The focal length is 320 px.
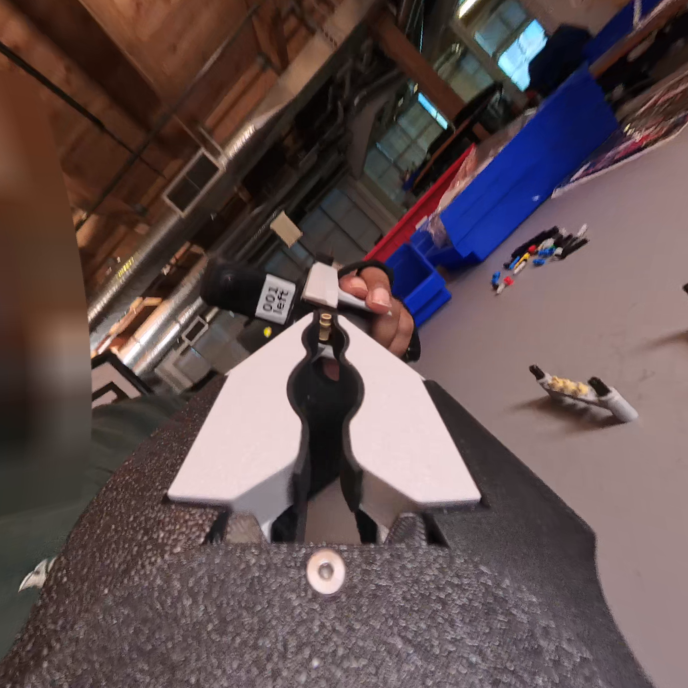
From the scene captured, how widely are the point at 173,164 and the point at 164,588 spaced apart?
4920 millimetres

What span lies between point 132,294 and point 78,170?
52.07 inches

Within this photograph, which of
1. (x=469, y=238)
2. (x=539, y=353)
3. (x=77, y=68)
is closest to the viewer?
(x=539, y=353)

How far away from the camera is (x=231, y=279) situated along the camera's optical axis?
0.274m

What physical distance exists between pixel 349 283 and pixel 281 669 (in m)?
0.204

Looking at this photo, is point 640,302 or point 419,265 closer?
point 640,302

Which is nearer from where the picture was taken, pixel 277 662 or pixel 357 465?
pixel 277 662

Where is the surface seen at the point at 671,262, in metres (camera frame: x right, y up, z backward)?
(0.197, 0.049, -0.205)

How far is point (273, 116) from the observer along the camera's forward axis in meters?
3.410

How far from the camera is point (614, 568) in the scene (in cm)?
11.5

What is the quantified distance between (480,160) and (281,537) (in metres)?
0.719

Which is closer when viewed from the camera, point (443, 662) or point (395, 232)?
point (443, 662)

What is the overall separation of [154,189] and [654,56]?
4.497 meters

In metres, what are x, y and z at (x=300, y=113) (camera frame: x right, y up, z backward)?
(-0.657, 3.394, -4.725)

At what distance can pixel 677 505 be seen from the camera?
0.378 feet

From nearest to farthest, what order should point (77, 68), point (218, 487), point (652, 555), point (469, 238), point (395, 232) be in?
1. point (218, 487)
2. point (652, 555)
3. point (469, 238)
4. point (395, 232)
5. point (77, 68)

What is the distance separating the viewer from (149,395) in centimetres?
41.6

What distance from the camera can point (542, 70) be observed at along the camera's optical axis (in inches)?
129.75

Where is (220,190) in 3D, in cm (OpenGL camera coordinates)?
(-140.0, 173.0, -357.5)

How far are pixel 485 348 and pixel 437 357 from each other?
0.077m

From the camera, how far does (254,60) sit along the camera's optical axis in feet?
12.395

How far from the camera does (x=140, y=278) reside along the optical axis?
3646mm

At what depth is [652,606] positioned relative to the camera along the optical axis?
0.331ft
